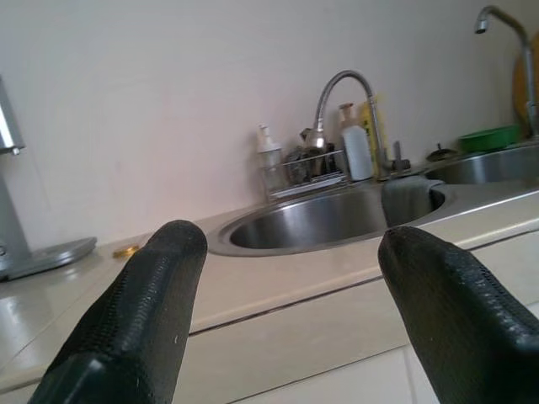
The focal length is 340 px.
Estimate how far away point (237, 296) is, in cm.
30.9
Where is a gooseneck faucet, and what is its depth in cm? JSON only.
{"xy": [515, 24], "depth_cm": 79.2}
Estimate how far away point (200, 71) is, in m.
0.83
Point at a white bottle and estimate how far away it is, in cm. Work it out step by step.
Pixel: (354, 135)
Edges: (349, 103), (362, 180)
Apparent size = √((362 - 349)² + (180 - 103)²) = 78 px
Physical size ≈ 18.8 cm
Distance from the camera = focal length · physical size / apparent size = 340 · 18.8 / 78 = 81.9 cm
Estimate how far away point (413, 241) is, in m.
0.09
